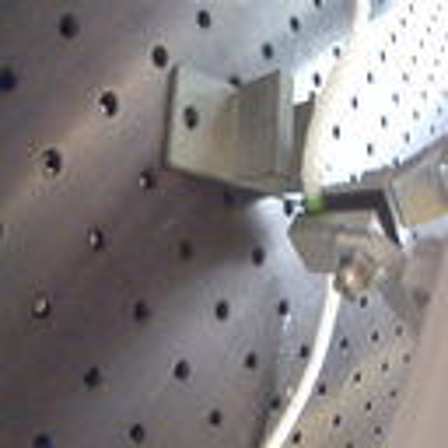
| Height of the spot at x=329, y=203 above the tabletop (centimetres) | 3.1 |
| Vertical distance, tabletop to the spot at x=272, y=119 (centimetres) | 2.5 |
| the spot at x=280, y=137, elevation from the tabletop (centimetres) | 2.8 |
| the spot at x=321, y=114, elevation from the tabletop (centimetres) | 3.7 |
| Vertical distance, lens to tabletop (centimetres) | 11.6 |
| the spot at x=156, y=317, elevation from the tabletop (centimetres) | 0.0 |
